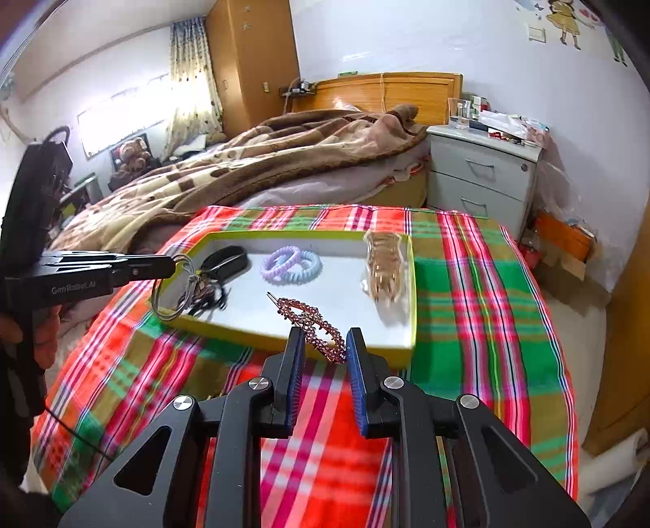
Can you tell how far the spot at <409, 94> is from the camera? ~1.012 metres
depth of the spot at <355, 454> ~0.136 metres
Does the spot at <441, 130> appear deeper in the image than the spot at <359, 297>? Yes or no? yes
For this image, determine the depth of the spot at <140, 250>. ~0.481 metres
How far back from the lens is the spot at <196, 310>? ~0.254 metres
Compute the depth of the spot at <343, 155> in camera coordinates. ~0.671 metres
how far is the spot at <359, 297> from the spot at <196, 310> in real life ~0.180 metres
Please determine how far apart the spot at <441, 130> and the spot at <343, 155> are. ~0.374 metres
